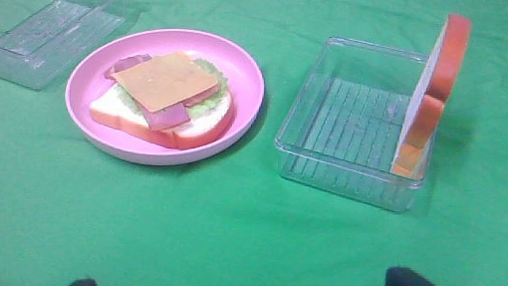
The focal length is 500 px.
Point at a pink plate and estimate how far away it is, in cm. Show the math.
Pixel: (88, 84)
Opposite edges: (66, 97), (262, 97)
Apparent span = 262 - 66 = 196 px
Real span ~ 20.1 cm
Depth = focal length * real span / apparent span = 500 * 20.1 / 196 = 51.3 cm
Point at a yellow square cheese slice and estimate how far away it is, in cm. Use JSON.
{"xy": [160, 82], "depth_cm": 51.7}
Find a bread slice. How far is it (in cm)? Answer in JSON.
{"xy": [114, 111], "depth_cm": 50.3}
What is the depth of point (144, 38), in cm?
59.4
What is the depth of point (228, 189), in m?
0.465
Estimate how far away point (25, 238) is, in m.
0.429
